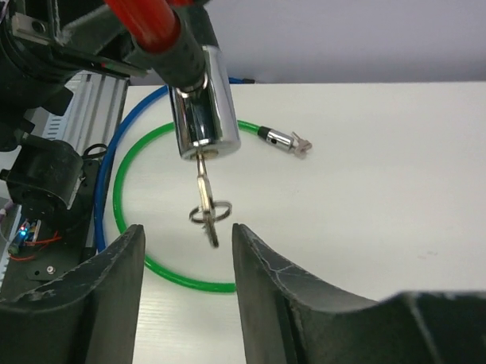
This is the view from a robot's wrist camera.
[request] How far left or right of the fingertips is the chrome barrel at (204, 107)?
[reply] 0.2 inches to the right
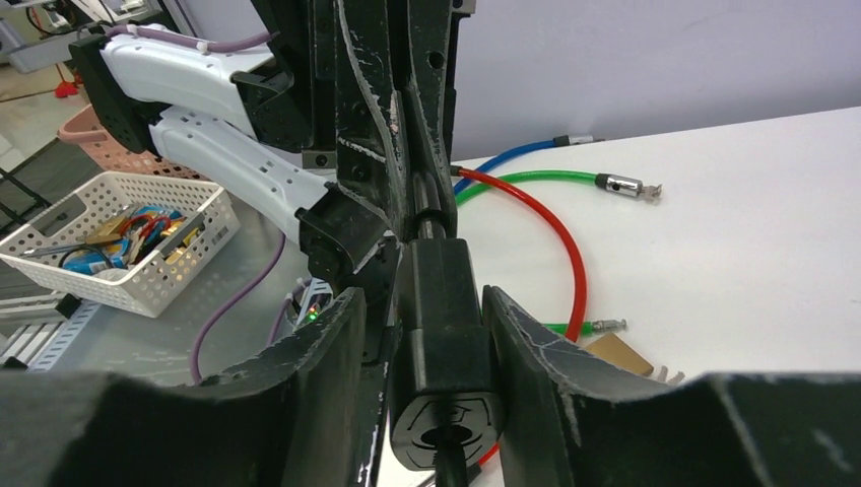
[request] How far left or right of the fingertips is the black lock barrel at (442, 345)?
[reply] 0.2 inches to the right
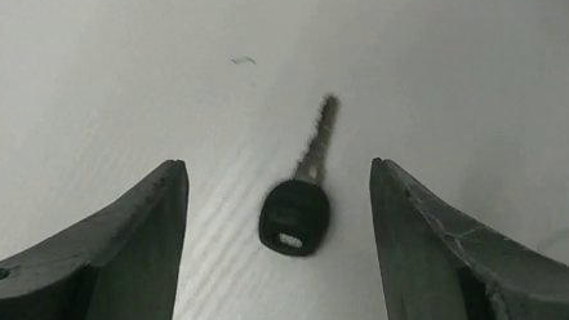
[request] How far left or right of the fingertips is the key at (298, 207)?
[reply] 0.3 inches to the right
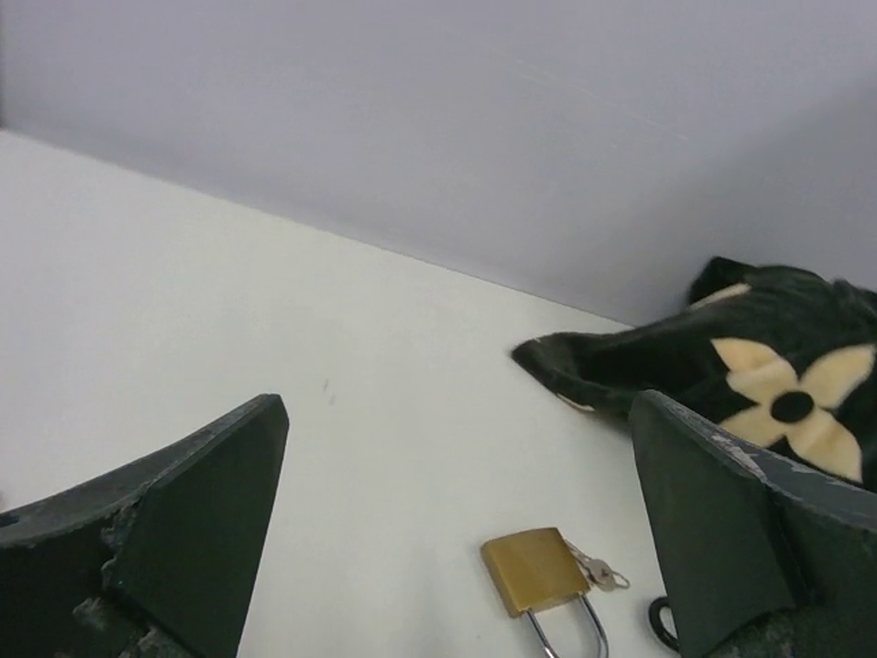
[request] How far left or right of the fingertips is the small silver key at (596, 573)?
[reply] 3.8 inches to the right
